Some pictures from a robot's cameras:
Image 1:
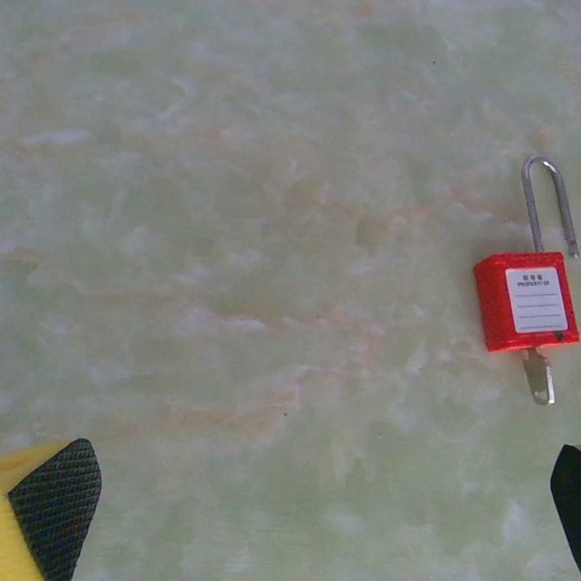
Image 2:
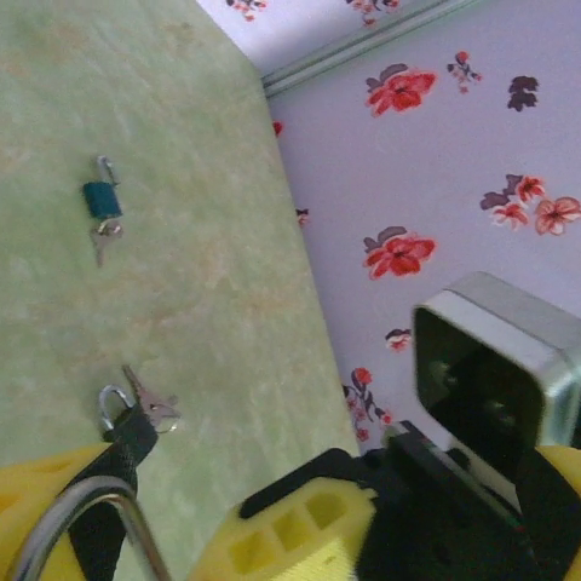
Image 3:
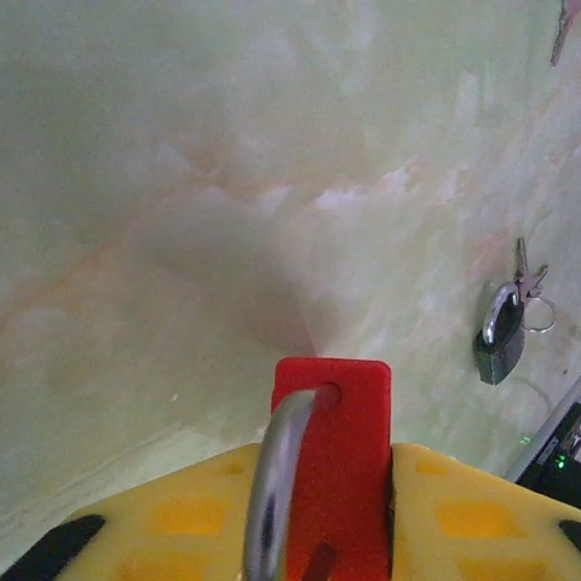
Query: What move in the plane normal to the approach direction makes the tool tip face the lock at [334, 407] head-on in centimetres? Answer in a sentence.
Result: 0.1 centimetres to the right and 1.4 centimetres up should do it.
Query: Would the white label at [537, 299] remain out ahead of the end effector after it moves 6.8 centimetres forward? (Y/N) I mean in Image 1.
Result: Y
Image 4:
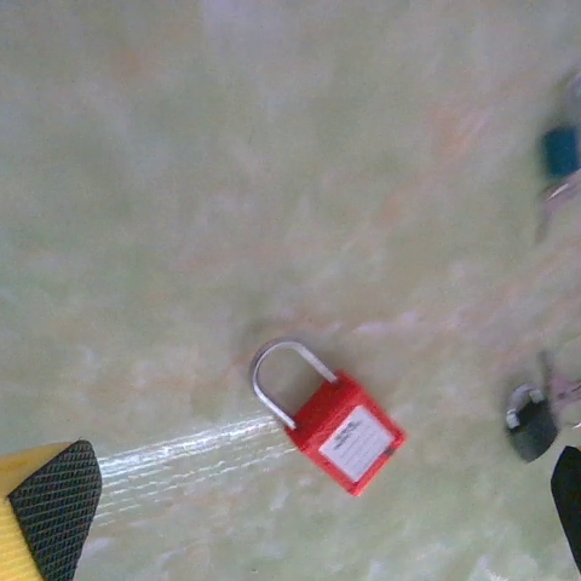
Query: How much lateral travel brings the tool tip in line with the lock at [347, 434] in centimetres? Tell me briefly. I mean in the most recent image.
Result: Approximately 0.8 centimetres to the right.
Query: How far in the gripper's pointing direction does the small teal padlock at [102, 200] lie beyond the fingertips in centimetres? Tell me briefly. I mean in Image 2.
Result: 25.4 centimetres along the approach axis.
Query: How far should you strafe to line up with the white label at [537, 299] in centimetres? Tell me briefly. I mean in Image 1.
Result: Around 9.7 centimetres to the right.
